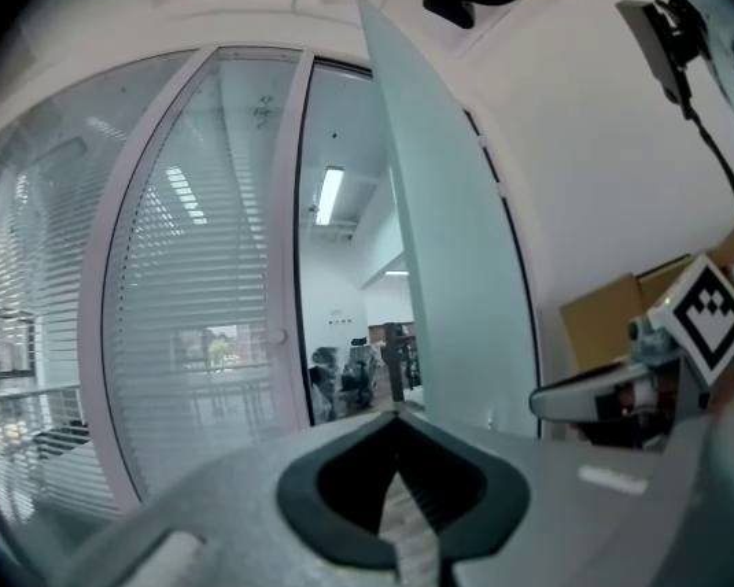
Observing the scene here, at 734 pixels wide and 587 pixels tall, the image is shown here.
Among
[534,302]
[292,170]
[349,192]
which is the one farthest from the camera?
[349,192]

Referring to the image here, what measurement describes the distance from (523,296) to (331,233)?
4179 mm

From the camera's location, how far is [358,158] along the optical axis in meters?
2.85

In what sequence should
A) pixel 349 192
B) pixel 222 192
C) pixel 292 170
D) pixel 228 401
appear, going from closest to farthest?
pixel 228 401, pixel 222 192, pixel 292 170, pixel 349 192

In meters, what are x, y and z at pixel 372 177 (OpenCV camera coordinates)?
(0.072, -1.944, 3.247)

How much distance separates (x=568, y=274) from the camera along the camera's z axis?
703 millimetres

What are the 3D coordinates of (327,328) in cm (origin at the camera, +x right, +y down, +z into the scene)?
(-78.1, 67.7, 396.1)

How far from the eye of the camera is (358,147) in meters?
2.65

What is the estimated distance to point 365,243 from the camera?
4043mm

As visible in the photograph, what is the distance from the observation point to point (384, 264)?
133.71 inches

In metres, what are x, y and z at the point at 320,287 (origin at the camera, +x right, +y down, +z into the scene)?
(-0.936, -0.129, 4.115)

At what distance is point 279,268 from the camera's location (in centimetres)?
39.1

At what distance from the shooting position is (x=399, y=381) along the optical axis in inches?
116.27

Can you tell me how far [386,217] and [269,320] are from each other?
10.668ft

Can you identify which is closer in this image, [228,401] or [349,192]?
[228,401]

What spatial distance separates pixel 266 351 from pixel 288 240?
0.22m

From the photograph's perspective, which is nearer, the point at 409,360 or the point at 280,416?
the point at 280,416

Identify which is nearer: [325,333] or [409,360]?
[409,360]

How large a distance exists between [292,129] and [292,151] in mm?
88

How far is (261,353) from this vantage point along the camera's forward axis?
0.35 metres

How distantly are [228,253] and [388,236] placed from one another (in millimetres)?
3044

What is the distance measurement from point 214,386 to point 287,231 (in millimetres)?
330

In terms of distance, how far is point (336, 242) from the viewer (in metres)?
4.43
